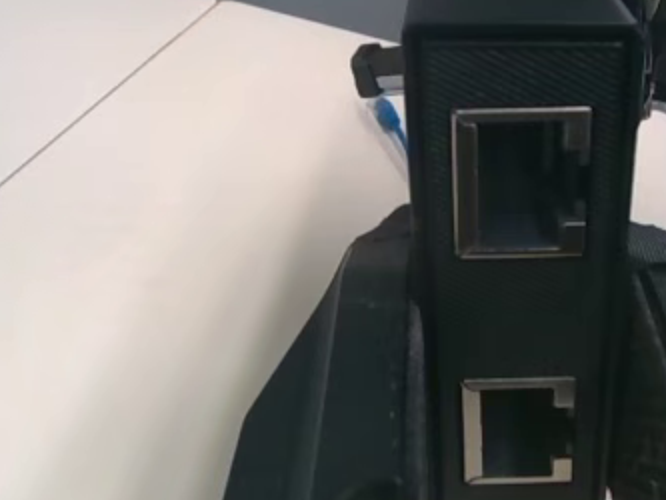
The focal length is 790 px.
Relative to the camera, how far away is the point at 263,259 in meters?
0.388

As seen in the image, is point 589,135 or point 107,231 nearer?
point 589,135

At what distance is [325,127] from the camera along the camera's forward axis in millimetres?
502

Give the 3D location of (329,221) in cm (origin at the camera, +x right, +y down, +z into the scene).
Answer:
(-0.1, -1.6, 42.1)

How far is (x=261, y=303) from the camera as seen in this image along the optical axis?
0.363 metres

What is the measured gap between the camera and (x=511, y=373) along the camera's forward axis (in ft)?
0.253

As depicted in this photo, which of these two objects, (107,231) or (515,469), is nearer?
(515,469)

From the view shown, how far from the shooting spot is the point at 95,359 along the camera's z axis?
1.067 ft

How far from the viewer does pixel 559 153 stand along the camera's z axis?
0.226 ft

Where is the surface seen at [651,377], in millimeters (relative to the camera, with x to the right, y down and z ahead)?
(28, 11, 68)

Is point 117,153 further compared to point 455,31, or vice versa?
point 117,153

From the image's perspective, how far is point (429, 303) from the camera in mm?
76

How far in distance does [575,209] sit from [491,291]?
0.036 feet

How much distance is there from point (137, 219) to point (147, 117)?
3.96 inches

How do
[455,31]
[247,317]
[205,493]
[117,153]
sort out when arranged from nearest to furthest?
[455,31] → [205,493] → [247,317] → [117,153]

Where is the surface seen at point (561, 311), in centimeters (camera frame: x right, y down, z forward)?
(2.1, 0.6, 7.4)

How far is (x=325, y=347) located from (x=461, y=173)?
2.0 cm

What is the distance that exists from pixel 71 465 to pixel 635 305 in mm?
251

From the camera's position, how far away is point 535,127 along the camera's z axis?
6.8 centimetres

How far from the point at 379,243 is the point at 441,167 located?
0.061 feet

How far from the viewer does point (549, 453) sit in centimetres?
8.0

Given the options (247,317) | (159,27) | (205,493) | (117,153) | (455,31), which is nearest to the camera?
(455,31)
